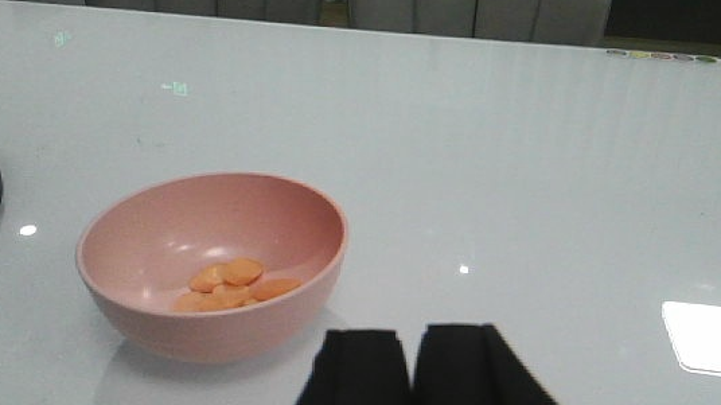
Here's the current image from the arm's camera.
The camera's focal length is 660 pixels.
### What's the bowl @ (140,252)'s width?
My estimate is 12.4 cm.

